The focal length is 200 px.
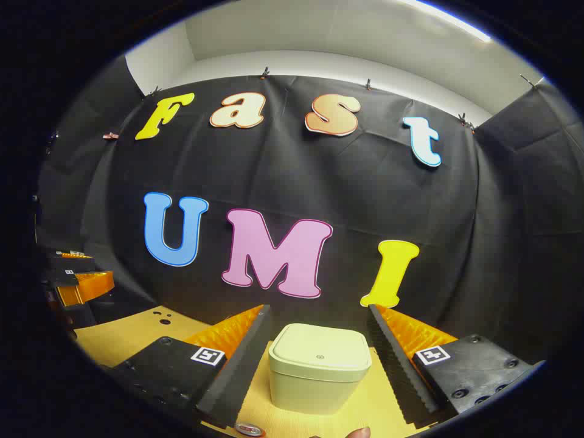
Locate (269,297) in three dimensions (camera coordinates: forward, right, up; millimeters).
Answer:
(635, -88, -312)

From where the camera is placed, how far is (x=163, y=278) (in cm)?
66.0

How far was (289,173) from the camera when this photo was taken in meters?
0.617

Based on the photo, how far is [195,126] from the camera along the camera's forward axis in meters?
0.620

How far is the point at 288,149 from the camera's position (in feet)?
2.042

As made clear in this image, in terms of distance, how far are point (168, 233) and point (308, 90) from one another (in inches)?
32.87

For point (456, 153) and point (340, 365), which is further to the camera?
point (456, 153)

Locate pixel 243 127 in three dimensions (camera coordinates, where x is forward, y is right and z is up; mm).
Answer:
(633, -190, 381)

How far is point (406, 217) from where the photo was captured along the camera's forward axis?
1.881 feet

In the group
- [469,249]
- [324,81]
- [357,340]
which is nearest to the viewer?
[357,340]

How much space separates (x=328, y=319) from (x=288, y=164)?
2.089ft

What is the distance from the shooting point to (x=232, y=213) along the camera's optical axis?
0.623 meters

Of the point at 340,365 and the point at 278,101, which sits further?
the point at 278,101

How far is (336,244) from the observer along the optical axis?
0.598 m

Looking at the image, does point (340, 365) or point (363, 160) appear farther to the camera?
point (363, 160)

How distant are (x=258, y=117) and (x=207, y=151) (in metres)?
0.238

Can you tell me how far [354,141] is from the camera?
603 millimetres

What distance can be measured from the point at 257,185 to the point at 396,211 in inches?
18.45

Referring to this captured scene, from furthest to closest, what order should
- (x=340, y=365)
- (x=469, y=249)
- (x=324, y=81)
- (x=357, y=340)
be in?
(x=324, y=81) > (x=469, y=249) > (x=357, y=340) > (x=340, y=365)

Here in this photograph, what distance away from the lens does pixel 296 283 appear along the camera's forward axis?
61.6cm

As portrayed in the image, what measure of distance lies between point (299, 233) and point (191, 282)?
1.599 feet

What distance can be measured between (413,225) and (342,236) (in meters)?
0.257

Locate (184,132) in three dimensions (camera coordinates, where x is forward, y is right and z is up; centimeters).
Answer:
(61.0, -43.9, 38.5)
